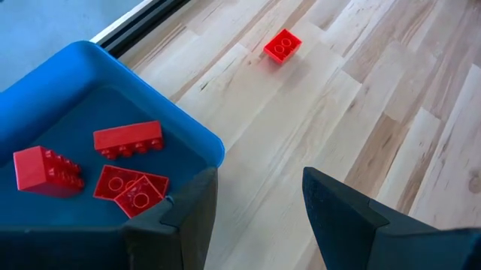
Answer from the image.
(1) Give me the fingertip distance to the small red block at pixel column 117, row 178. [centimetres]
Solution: Around 18.5 centimetres to the small red block at pixel column 117, row 178.
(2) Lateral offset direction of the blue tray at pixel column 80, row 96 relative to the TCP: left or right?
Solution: Left, that's it.
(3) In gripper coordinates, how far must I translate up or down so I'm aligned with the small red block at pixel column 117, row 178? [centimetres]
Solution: The up/down offset of the small red block at pixel column 117, row 178 from the tool axis, in the gripper's frame, is 6.4 centimetres down.
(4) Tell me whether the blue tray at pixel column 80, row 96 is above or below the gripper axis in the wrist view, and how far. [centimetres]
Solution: Jog 0.6 centimetres up.
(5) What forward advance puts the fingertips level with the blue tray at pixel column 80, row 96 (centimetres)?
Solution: About 17.8 centimetres along the axis.
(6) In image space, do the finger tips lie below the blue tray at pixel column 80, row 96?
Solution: Yes.
